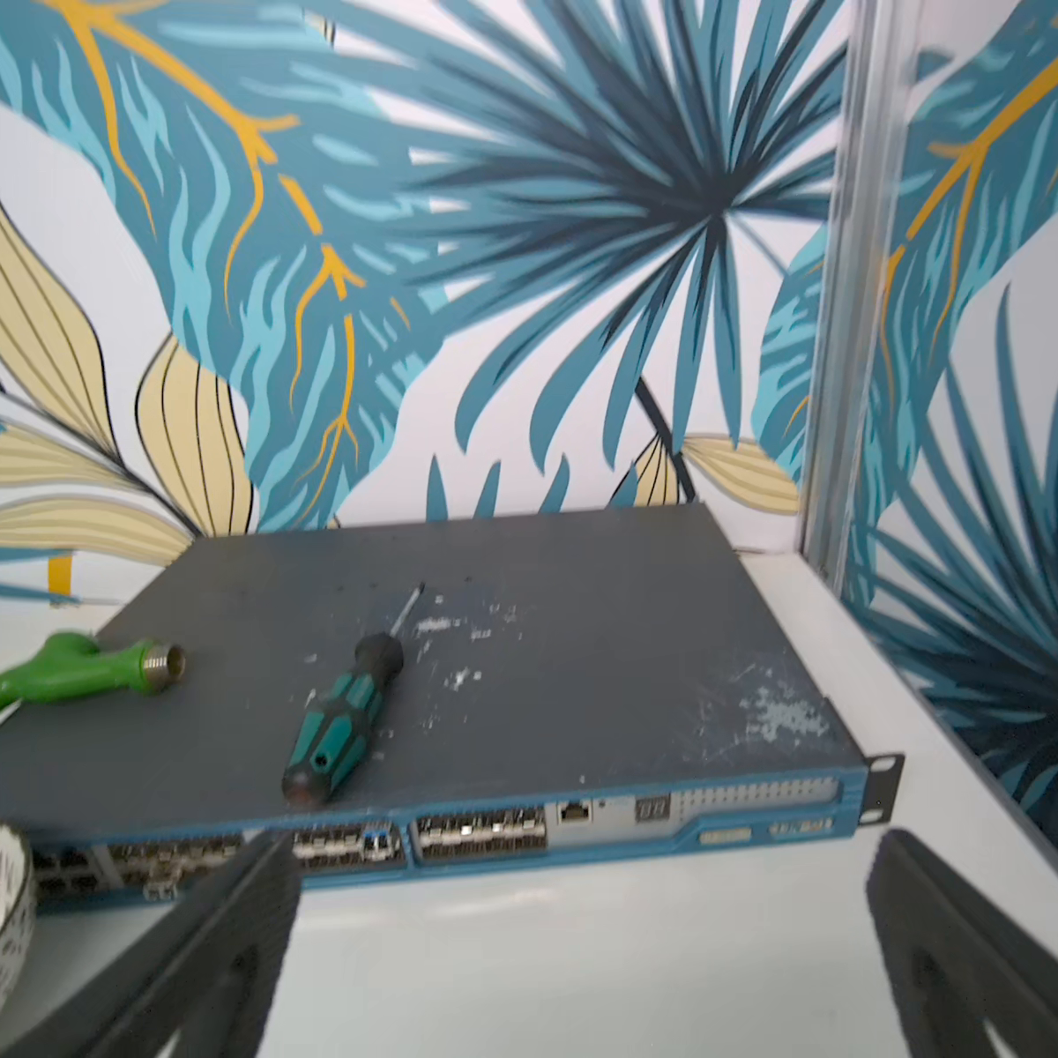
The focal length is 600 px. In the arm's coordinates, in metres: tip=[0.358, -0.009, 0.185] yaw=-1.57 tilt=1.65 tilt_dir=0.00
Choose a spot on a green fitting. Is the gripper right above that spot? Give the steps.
Green fitting: at (68, 670)
Spot straight below the gripper: below the picture
Gap right in the picture ≈ -0.288 m
Gap up in the picture ≈ 0.201 m
Picture right, in the arm's axes = (cos(yaw), sin(yaw)) = (cos(-1.57), sin(-1.57)) = (0.001, -1.000)
Picture up, in the arm's axes = (-sin(yaw), cos(yaw)) = (1.000, 0.001)
Move = gap right × picture right + gap up × picture up = -0.288 × (0.001, -1.000) + 0.201 × (1.000, 0.001) = (0.201, 0.288) m
New position = tip + move = (0.358, -0.009) + (0.201, 0.288) = (0.559, 0.279) m
Length of the move = √(0.201² + 0.288²) = 0.351 m
Lined up (within 0.02 m)? 0.351 ≥ 0.02, so no
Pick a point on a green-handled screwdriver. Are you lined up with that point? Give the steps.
Green-handled screwdriver: at (332, 743)
Spot straight below the gripper: below the picture
Gap right in the picture ≈ -0.116 m
Gap up in the picture ≈ 0.138 m
Picture right, in the arm's axes = (cos(yaw), sin(yaw)) = (cos(-1.57), sin(-1.57)) = (0.001, -1.000)
Picture up, in the arm's axes = (-sin(yaw), cos(yaw)) = (1.000, 0.001)
Move = gap right × picture right + gap up × picture up = -0.116 × (0.001, -1.000) + 0.138 × (1.000, 0.001) = (0.138, 0.116) m
New position = tip + move = (0.358, -0.009) + (0.138, 0.116) = (0.496, 0.107) m
Length of the move = √(0.138² + 0.116²) = 0.180 m
Lined up (within 0.02 m)? 0.180 ≥ 0.02, so no
